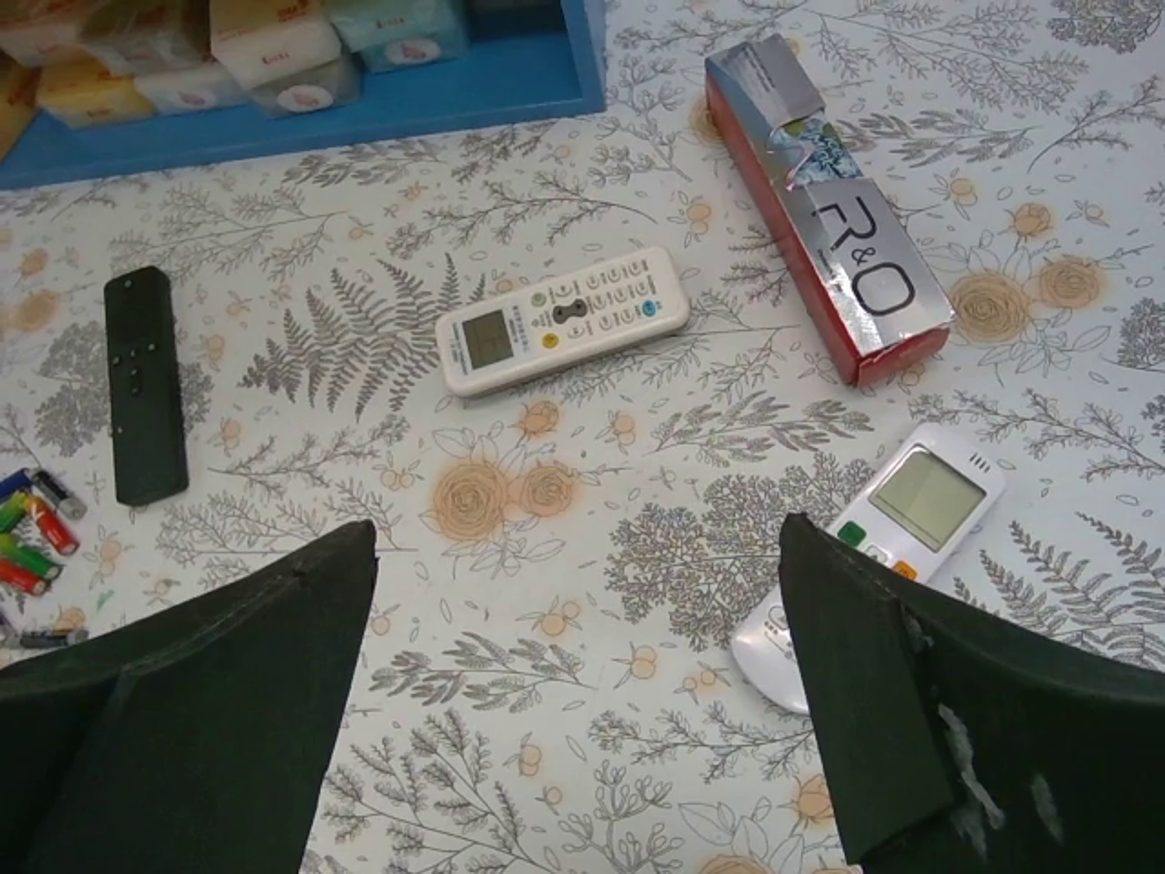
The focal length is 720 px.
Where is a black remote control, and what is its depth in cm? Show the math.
Position in the image: (151, 474)
Endpoints: (110, 389), (179, 383)
Apparent size = √((179 − 110)² + (389 − 383)²) = 69 px
True size ≈ 4.1 cm
Depth = focal length × true size ÷ apparent size = 720 × 4.1 ÷ 69 = 42.8 cm
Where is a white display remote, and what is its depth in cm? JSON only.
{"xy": [936, 487], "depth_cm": 31.6}
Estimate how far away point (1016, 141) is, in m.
0.379
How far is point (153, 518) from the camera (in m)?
0.402
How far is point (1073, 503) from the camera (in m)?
0.323
